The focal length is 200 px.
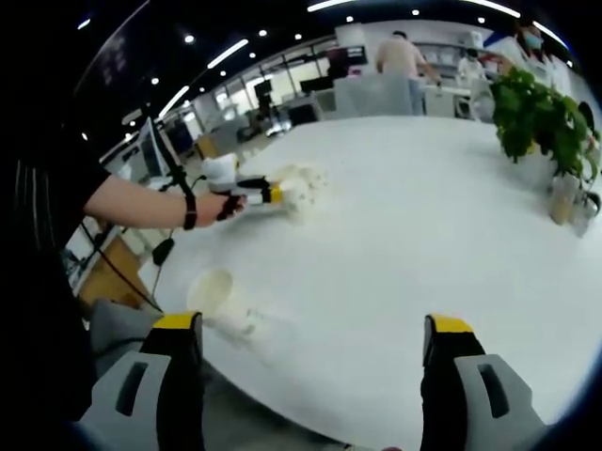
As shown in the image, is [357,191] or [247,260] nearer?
[247,260]

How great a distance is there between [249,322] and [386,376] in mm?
175

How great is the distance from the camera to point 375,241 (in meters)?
0.318

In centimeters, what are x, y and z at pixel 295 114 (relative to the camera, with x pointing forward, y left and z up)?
(410.0, 35.6, 267.4)

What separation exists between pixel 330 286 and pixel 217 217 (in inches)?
10.70

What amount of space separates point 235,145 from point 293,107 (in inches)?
82.27

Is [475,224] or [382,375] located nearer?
[382,375]

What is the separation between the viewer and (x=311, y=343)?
0.728 ft

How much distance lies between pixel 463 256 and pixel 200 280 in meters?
0.372

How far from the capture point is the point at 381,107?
35.72 inches

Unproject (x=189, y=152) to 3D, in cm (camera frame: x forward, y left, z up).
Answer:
(505.9, 378.6, 237.5)

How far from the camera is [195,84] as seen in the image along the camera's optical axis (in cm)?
401.5

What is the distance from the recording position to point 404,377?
0.155 meters

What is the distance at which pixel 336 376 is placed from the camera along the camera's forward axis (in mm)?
181

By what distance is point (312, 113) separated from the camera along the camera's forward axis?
389.8 centimetres

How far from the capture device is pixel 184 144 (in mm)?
4882

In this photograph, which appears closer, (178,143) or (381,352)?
(381,352)
